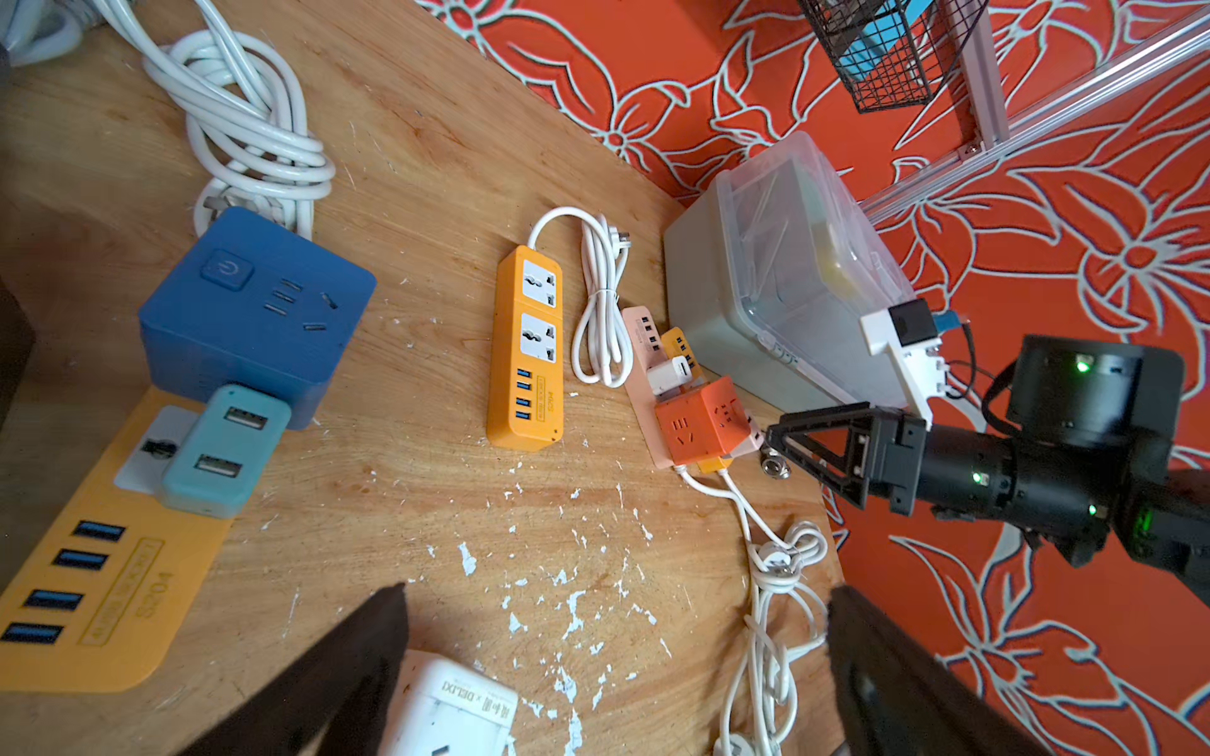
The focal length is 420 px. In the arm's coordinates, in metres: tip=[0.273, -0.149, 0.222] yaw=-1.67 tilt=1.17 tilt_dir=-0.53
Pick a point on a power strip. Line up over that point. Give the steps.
Power strip: at (527, 342)
Spot straight below the gripper: (338, 620)
Error right in the image ≈ 0.075 m
Error up in the image ≈ 0.179 m
Image right, in the arm's axes = (cos(yaw), sin(yaw)) = (cos(-1.67), sin(-1.67)) = (-0.099, -0.995)
Image up, in the arm's axes = (-sin(yaw), cos(yaw)) = (0.995, -0.099)
Move = error right * image right + error up * image up = 0.075 * (-0.099, -0.995) + 0.179 * (0.995, -0.099) = (0.171, -0.092) m
Goal = tip + move = (0.273, -0.149) + (0.171, -0.092) = (0.444, -0.241) m
Distance to move = sqrt(0.171^2 + (-0.092)^2) = 0.194 m
Already lined up (within 0.02 m)? 0.194 >= 0.02, so no
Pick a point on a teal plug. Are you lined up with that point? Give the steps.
Teal plug: at (212, 476)
Spot straight below the gripper: (338, 620)
Error right in the image ≈ -0.073 m
Error up in the image ≈ 0.041 m
Image right, in the arm's axes = (cos(yaw), sin(yaw)) = (cos(-1.67), sin(-1.67)) = (-0.099, -0.995)
Image up, in the arm's axes = (-sin(yaw), cos(yaw)) = (0.995, -0.099)
Move = error right * image right + error up * image up = -0.073 * (-0.099, -0.995) + 0.041 * (0.995, -0.099) = (0.048, 0.069) m
Goal = tip + move = (0.273, -0.149) + (0.048, 0.069) = (0.321, -0.080) m
Distance to move = sqrt(0.048^2 + 0.069^2) = 0.084 m
Lined up (within 0.02 m)? 0.084 >= 0.02, so no
